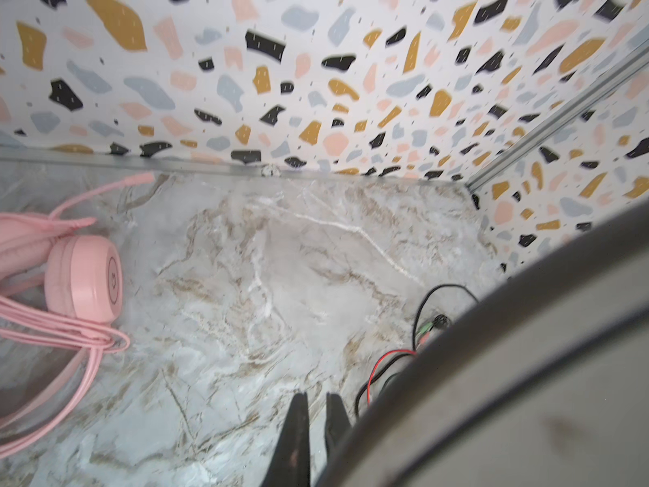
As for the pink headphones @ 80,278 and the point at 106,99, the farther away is the point at 106,99.
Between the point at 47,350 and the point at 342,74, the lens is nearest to the point at 47,350.
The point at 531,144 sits 69.9 cm from the camera.
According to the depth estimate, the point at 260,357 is 39.4 cm from the camera.
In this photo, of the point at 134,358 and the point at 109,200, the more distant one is the point at 109,200.
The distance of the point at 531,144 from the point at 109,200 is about 89.9 cm.
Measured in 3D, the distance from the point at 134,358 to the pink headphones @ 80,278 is 12.4 cm.
